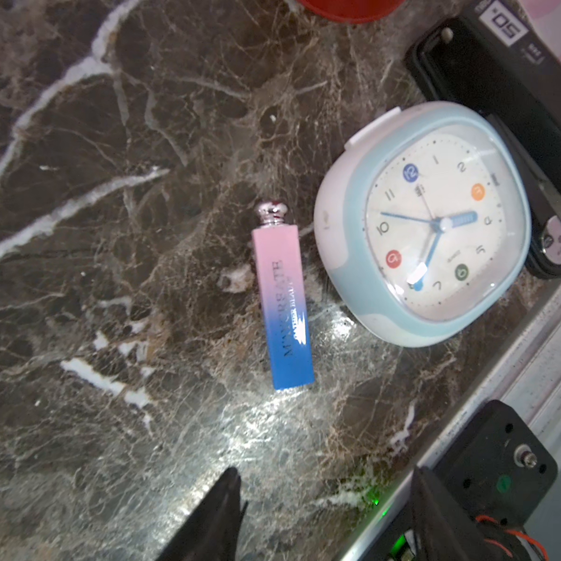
Q: If a pointer landed on the pink-to-blue square lipstick tube when it was meant for the clock, which direction would correct it, left or right?
A: right
Q: With pixel x growing to the right, is the x of the pink-to-blue square lipstick tube minus the x of the clock positive or negative?
A: negative
